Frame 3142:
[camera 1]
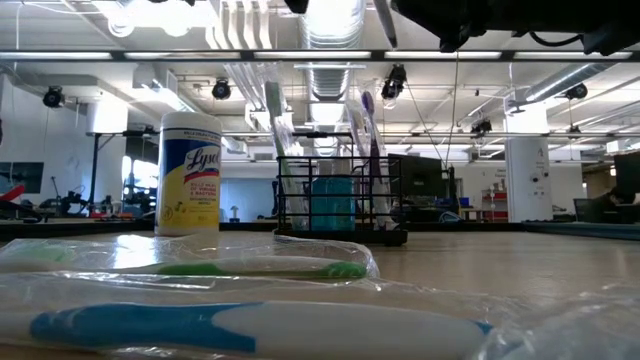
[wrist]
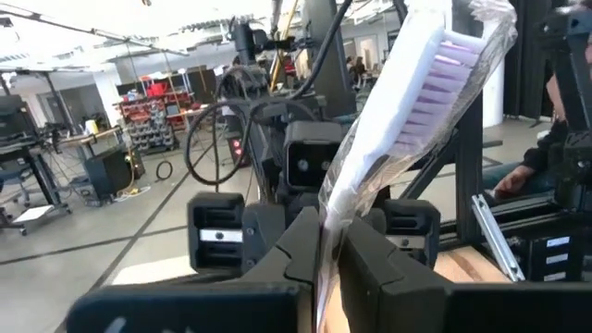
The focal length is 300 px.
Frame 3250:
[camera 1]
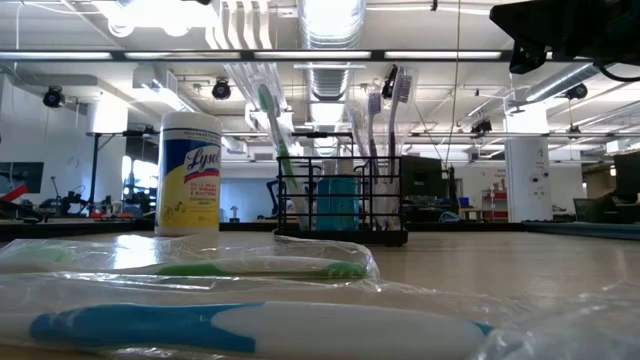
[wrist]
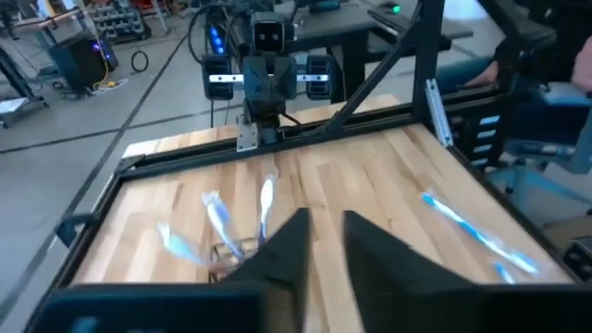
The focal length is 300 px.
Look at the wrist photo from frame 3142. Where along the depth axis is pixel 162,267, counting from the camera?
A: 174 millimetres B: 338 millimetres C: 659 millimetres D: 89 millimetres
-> C: 659 millimetres
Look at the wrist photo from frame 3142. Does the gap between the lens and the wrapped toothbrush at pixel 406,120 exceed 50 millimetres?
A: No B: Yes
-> B: Yes
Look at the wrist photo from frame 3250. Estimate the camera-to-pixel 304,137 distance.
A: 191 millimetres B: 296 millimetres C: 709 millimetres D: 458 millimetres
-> C: 709 millimetres
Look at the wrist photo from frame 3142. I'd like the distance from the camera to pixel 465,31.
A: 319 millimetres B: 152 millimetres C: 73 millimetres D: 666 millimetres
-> C: 73 millimetres
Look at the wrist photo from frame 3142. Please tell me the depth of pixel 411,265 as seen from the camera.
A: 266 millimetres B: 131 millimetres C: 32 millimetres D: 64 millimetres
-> D: 64 millimetres
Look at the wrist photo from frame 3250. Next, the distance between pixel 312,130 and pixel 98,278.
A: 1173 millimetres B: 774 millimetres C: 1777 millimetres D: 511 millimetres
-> D: 511 millimetres
